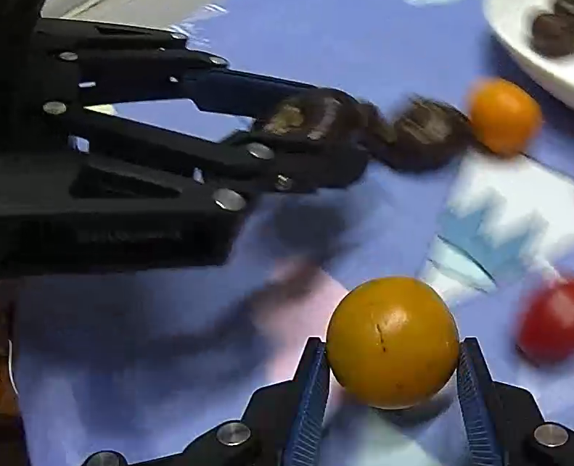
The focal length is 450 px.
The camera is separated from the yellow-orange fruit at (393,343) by 4.1 in.
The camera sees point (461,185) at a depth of 7.8 in.
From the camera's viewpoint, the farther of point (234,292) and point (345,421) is point (234,292).
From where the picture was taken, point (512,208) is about 7.1 in away.
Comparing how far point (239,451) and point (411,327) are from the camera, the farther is point (411,327).
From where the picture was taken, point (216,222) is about 4.0 in away.
